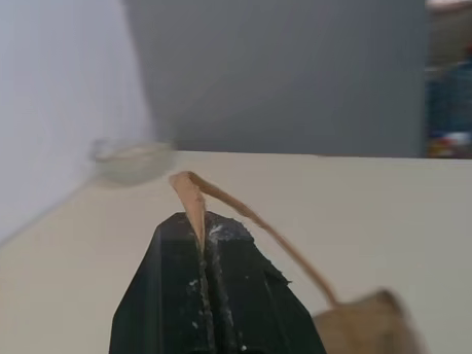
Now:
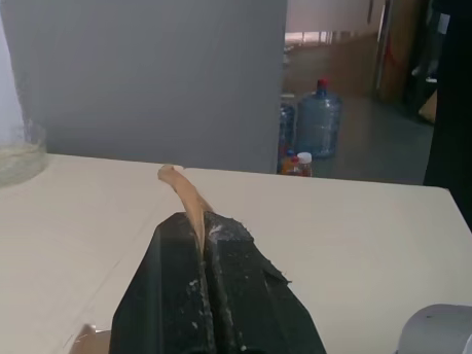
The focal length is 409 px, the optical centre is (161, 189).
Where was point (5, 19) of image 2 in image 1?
[131, 24]
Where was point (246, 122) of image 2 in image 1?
[386, 104]
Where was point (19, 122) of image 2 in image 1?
[146, 122]
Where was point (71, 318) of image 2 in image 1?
hidden
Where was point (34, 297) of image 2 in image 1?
hidden
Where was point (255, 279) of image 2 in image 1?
on the gripper
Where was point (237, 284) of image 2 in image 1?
on the gripper
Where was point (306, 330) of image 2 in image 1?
on the gripper
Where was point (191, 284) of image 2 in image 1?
on the gripper
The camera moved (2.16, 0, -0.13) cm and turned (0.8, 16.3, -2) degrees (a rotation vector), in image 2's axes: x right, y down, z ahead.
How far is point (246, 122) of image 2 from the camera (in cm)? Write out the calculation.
Match in image 1: (386, 104)
Lens distortion: small
With the camera's turn undone = (386, 104) rotated by (-0.8, -16.3, 2) degrees = (254, 124)
Parallax in x = 254 - 246 = 8 px, too small to triangulate
Estimated depth ≈ 86.3 cm
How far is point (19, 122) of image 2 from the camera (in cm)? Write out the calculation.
Match in image 1: (146, 122)
Lens distortion: small
With the camera's turn undone = (146, 122) rotated by (-0.8, -16.3, 2) degrees = (28, 122)
Parallax in x = 28 - 19 = 9 px, too small to triangulate
Estimated depth ≈ 87.5 cm
